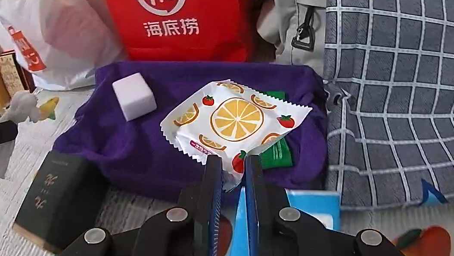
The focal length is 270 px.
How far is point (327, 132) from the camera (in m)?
0.29
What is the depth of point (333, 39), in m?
0.28
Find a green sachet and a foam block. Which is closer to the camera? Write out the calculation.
Green sachet: pixel (277, 153), depth ≈ 30.3 cm
Foam block: pixel (134, 97), depth ≈ 36.2 cm
Depths: 30.3 < 36.2
Closer to the camera: green sachet
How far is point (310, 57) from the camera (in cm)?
36.4
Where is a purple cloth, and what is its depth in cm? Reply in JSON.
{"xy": [141, 143], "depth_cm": 34.0}
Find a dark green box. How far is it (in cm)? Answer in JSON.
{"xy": [60, 199], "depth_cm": 22.5}
